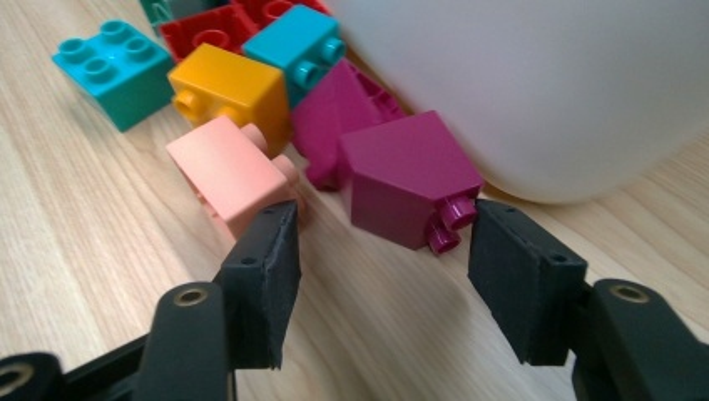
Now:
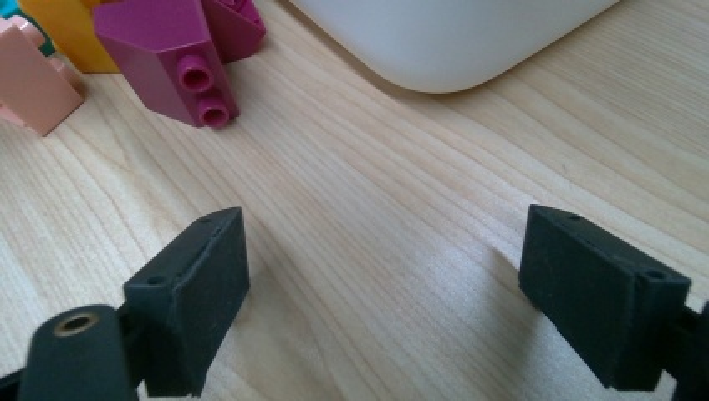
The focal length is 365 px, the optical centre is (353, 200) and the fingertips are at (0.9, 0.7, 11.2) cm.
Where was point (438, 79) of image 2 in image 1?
[551, 194]
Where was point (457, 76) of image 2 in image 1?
[569, 190]
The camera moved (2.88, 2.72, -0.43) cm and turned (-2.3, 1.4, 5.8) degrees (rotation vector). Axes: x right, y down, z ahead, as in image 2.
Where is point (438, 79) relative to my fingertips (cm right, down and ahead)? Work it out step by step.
Same point in image 1: (551, 194)
Lens distortion: small
Corrected for the turn = (551, 194) rotated by (2.3, -1.4, -5.8) degrees = (538, 160)
Shift in x = 538 - 438 = 100 px
Pixels from centre = 538 - 353 = 185 px
Depth = (focal length * move right - pixels from centre * move ahead) / shift = (365 * 2.88 - 185 * (-0.43)) / 100 = (1051.2 - (-79.55)) / 100 = 1130.75 / 100 = 11.3 cm
Right of the camera = (x - centre x) * depth / focal length = (438 - 353) * 11.3 / 365 = 2.6 cm
Down from the camera = (y - centre y) * depth / focal length = (79 - 200) * 11.3 / 365 = -3.7 cm
From the fingertips = (right, down, depth) - fingertips = (2.6, -3.7, 11.3) - (0.9, 0.7, 11.2) = (1.7, -4.4, 0.1) cm
Between the fingers? no
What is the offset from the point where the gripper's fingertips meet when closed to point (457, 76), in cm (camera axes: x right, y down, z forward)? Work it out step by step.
Same point in image 1: (569, 190)
Lens distortion: small
Corrected for the turn = (569, 190) rotated by (2.3, -1.4, -5.8) degrees = (555, 154)
Shift in x = 555 - 457 = 98 px
Pixels from centre = 555 - 353 = 202 px
Depth = (focal length * move right - pixels from centre * move ahead) / shift = (365 * 2.88 - 202 * (-0.43)) / 98 = (1051.2 - (-86.86)) / 98 = 1138.06 / 98 = 11.6 cm
Right of the camera = (x - centre x) * depth / focal length = (457 - 353) * 11.6 / 365 = 3.3 cm
Down from the camera = (y - centre y) * depth / focal length = (76 - 200) * 11.6 / 365 = -3.9 cm
From the fingertips = (right, down, depth) - fingertips = (3.3, -3.9, 11.6) - (0.9, 0.7, 11.2) = (2.4, -4.6, 0.4) cm
Between the fingers? no
